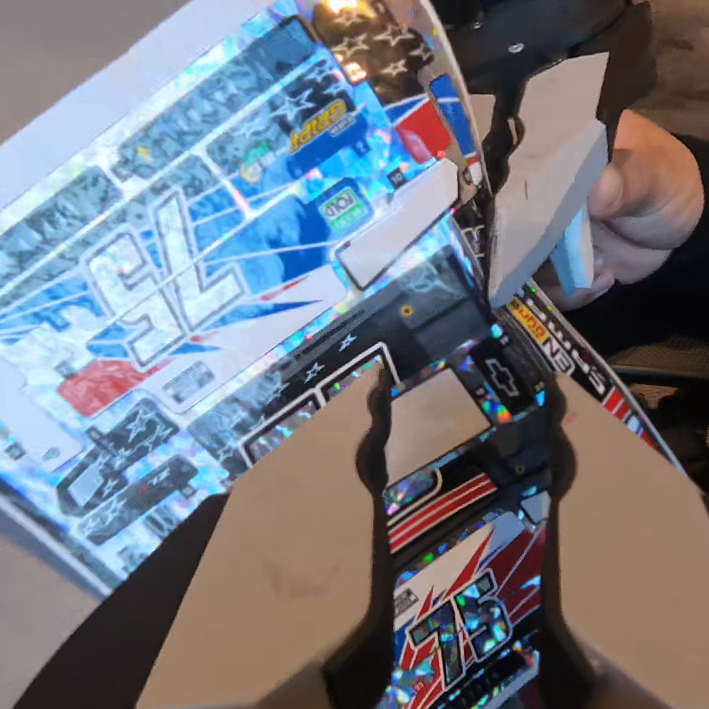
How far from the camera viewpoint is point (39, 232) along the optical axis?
0.139 metres

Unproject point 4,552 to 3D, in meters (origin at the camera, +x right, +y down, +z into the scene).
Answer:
(-0.112, 0.069, 0.212)

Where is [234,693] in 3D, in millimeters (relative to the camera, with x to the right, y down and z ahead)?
(-13, 39, 64)

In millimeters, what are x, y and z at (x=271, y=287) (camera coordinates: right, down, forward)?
(-17, -14, 147)

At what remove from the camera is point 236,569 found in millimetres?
81

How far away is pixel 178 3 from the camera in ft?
1.291

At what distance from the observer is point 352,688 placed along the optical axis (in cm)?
6.8

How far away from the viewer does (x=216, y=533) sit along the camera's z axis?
8.9cm

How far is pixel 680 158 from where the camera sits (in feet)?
0.824

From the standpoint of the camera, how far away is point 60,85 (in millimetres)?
342

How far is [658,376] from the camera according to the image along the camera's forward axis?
1.081 feet

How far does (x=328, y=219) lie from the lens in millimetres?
145
